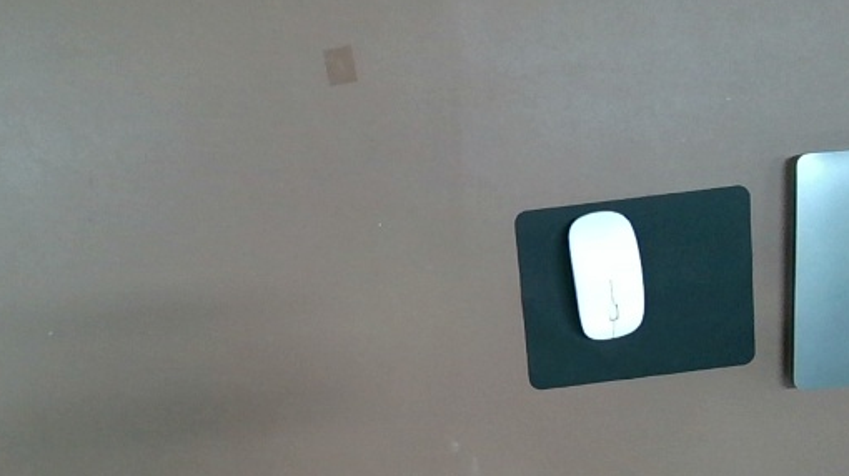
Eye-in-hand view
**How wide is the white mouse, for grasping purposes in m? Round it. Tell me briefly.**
0.06 m

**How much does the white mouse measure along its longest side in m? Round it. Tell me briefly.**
It's about 0.11 m long.

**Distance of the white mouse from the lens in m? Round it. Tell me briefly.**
Close to 0.55 m.

